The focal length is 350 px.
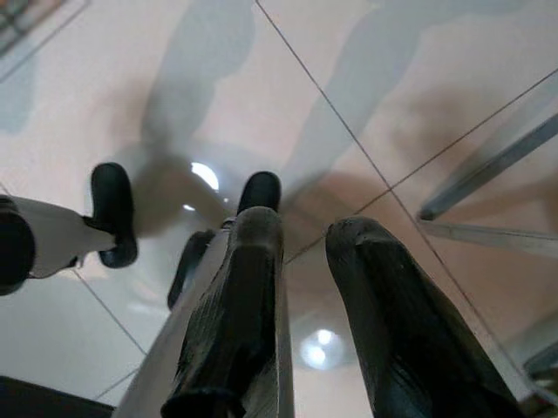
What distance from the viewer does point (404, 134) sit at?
60.2cm

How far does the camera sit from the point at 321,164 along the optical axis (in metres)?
0.621

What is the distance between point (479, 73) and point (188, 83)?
0.487m

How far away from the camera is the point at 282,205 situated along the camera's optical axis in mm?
639

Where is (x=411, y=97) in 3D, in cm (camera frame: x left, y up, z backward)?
(-22.1, 18.1, -59.2)

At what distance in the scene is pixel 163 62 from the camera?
60.1 centimetres

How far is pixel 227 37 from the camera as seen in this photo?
23.27 inches

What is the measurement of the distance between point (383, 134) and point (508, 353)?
1.626 ft

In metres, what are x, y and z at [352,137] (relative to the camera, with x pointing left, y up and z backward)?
(-0.126, 0.117, -0.607)

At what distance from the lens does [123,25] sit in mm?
595

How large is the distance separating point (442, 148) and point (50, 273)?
1.986 ft

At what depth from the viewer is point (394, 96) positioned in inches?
23.36

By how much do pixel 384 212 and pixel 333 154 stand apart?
142 mm

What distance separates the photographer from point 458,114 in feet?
1.946

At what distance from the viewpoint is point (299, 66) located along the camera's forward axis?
0.594m

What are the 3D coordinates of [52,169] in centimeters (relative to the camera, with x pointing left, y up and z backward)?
(40.8, 6.4, -63.3)

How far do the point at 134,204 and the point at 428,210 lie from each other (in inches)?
20.95

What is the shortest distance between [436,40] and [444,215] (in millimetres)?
301
